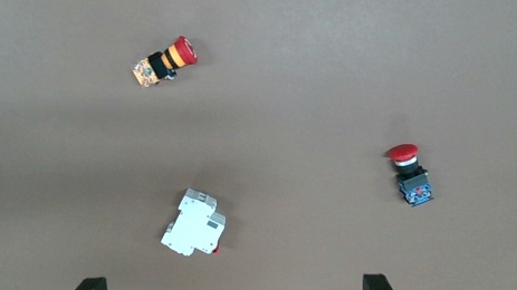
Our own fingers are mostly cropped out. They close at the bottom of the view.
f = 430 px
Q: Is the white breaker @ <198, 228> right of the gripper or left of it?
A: left
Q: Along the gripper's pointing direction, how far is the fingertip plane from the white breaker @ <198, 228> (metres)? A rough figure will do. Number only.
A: 0.39
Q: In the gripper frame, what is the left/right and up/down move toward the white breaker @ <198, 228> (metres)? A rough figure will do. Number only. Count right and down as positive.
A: -0.07, 0.12
